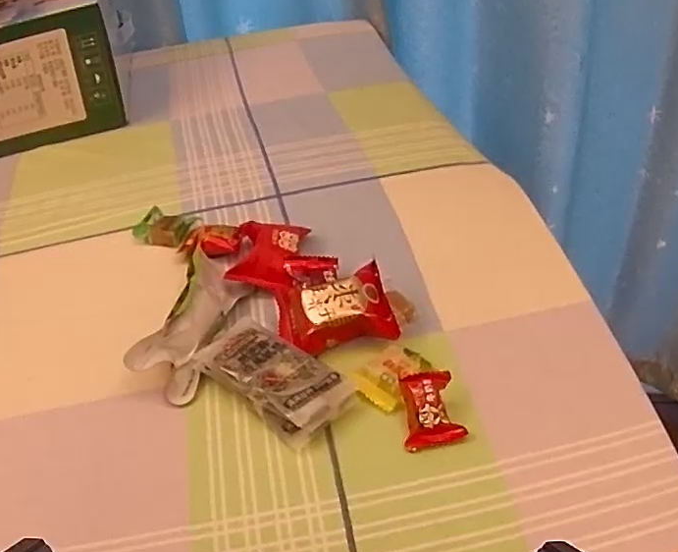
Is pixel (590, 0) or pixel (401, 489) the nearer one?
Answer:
pixel (401, 489)
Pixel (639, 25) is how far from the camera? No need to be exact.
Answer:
91 centimeters
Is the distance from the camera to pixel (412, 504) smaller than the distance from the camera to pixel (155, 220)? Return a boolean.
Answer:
true
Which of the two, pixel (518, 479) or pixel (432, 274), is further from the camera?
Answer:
pixel (432, 274)
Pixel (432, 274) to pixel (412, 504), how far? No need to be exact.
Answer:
18 centimeters
